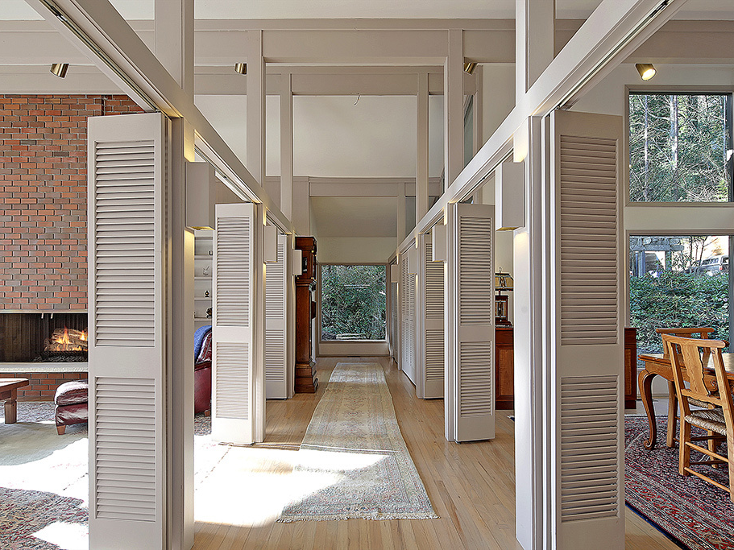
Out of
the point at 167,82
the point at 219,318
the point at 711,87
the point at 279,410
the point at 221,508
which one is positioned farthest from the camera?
the point at 711,87

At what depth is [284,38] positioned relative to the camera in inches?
201

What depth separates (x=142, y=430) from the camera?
2.41 meters

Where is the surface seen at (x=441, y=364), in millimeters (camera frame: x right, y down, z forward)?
(928, 1107, 6731)

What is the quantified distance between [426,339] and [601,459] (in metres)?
4.19

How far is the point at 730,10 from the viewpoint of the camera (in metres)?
4.73

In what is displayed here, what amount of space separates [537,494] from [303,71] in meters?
5.82

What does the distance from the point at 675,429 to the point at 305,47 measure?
15.7 ft

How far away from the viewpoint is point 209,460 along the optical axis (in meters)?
4.04

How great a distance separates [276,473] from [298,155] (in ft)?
22.8

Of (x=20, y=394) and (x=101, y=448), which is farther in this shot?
(x=20, y=394)

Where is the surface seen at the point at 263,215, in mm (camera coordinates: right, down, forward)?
(-911, -527, 4800)

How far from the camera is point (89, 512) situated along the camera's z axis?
2427 millimetres

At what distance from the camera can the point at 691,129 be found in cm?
715

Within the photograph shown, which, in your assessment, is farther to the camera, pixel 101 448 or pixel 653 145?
pixel 653 145

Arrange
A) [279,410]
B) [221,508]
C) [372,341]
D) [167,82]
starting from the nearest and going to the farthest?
1. [167,82]
2. [221,508]
3. [279,410]
4. [372,341]

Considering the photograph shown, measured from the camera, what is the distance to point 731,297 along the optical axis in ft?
23.1

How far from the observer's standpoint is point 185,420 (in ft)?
8.30

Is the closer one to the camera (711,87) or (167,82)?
(167,82)

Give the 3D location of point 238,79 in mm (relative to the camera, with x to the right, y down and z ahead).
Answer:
(-1615, -2470, 6851)

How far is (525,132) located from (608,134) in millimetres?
379

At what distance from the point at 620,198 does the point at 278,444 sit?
326 cm

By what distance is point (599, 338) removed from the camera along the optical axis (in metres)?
2.47
